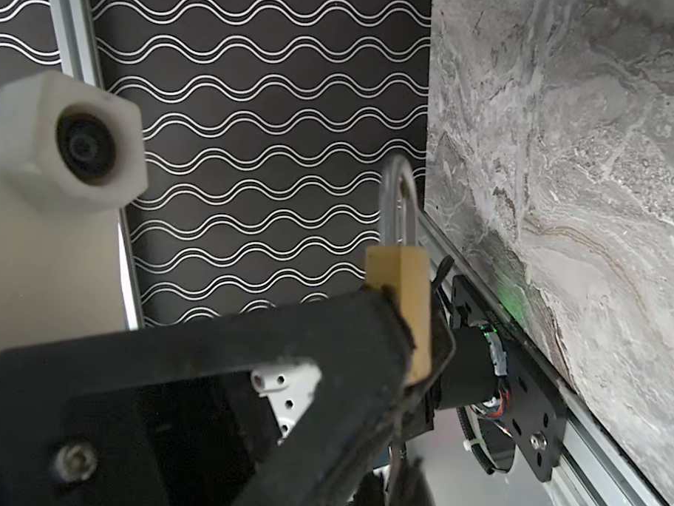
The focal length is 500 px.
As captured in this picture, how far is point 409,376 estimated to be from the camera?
0.280 ft

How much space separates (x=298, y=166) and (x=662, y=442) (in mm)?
497

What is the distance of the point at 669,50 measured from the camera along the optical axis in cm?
22.1

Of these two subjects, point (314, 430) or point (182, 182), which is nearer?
point (314, 430)

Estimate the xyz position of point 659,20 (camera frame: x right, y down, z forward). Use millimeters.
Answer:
(161, -108, 224)

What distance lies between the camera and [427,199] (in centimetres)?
61.8

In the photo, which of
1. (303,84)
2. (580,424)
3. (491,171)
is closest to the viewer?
(580,424)

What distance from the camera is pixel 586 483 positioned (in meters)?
0.328

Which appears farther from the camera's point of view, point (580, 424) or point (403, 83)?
point (403, 83)

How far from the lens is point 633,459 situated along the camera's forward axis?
11.05 inches

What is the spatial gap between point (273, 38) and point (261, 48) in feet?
0.060

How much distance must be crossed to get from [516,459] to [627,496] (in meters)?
0.144

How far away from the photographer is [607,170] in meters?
0.275

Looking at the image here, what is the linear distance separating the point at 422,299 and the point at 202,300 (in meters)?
0.640

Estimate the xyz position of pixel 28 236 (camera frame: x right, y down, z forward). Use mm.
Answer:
(-79, -5, 139)

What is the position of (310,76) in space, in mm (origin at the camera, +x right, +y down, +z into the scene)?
(-31, -206, 611)

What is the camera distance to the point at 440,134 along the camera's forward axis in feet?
1.810

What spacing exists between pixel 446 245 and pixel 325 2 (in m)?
0.307

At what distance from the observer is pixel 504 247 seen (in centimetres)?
41.7

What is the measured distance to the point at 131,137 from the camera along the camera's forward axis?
0.154 m

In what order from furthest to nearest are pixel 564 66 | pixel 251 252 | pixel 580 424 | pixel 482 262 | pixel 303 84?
pixel 251 252, pixel 303 84, pixel 482 262, pixel 580 424, pixel 564 66

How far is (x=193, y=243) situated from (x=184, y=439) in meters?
0.566

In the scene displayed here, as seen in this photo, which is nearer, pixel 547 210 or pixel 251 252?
pixel 547 210
